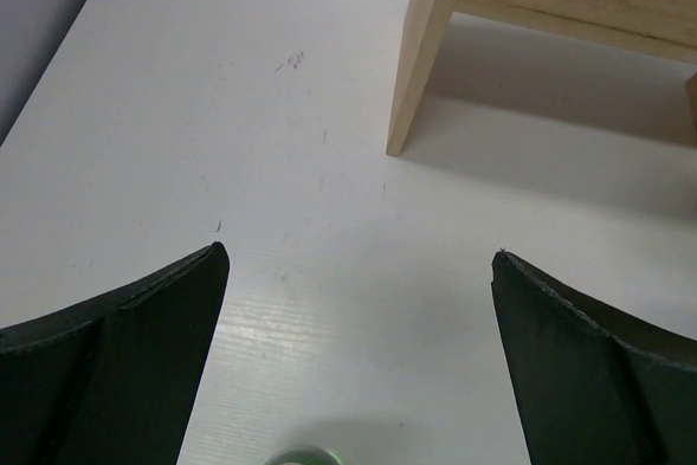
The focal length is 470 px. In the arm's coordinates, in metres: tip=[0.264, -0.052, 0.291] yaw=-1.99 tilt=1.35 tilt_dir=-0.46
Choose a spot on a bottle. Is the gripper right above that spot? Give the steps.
Bottle: pixel (305, 464)
Where the gripper would land: (313, 368)
Error right in the image: about -0.005 m
Error up in the image: about -0.068 m
Image right, in the arm's axes = (cos(yaw), sin(yaw)) = (cos(-1.99), sin(-1.99)) = (-0.407, -0.913)
Image up, in the arm's axes = (-sin(yaw), cos(yaw)) = (0.913, -0.407)
Move = error right * image right + error up * image up = -0.005 * (-0.407, -0.913) + (-0.068) * (0.913, -0.407) = (-0.060, 0.032) m
Goal = tip + move = (0.264, -0.052) + (-0.060, 0.032) = (0.204, -0.020) m
Distance to move = sqrt((-0.060)^2 + 0.032^2) = 0.068 m
Lined up (within 0.02 m)? 0.068 >= 0.02, so no
